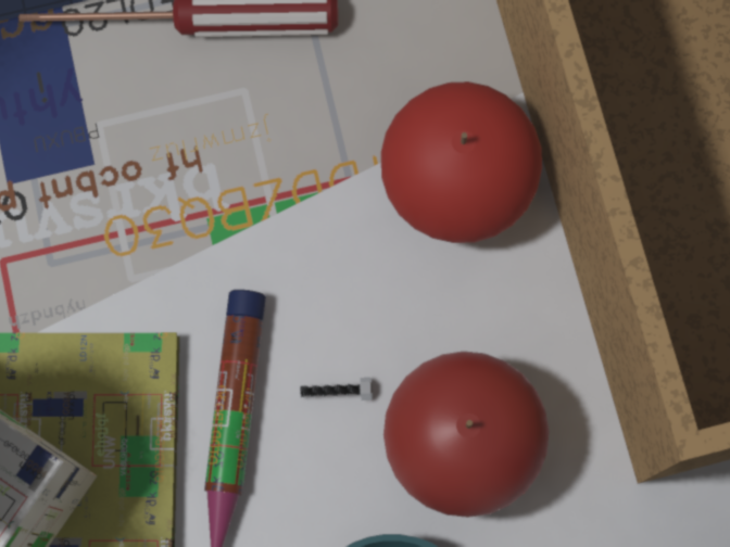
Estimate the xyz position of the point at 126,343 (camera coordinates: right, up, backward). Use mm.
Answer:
(-110, -32, -749)

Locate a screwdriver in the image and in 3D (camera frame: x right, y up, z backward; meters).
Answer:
(229, 17), at (-0.064, 0.122, -0.771)

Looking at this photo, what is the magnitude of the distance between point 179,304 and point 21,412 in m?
0.088

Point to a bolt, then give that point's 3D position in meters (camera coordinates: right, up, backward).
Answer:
(339, 390), at (-0.012, -0.054, -0.747)

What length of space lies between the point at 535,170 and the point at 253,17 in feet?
0.515

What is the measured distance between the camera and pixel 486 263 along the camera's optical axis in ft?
2.506

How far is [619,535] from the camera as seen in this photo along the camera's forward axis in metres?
0.737

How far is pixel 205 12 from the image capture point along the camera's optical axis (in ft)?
2.532

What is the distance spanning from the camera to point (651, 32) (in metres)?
0.782

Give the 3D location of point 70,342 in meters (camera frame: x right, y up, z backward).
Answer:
(-0.136, -0.032, -0.750)

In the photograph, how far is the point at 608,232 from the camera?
652mm

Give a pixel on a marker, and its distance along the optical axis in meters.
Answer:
(233, 409), 0.735 meters

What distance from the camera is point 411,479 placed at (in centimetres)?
69.5

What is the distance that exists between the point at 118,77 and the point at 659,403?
31.5 cm

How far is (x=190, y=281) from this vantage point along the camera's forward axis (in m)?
0.766

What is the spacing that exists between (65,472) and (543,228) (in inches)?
9.86

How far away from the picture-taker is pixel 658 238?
761mm
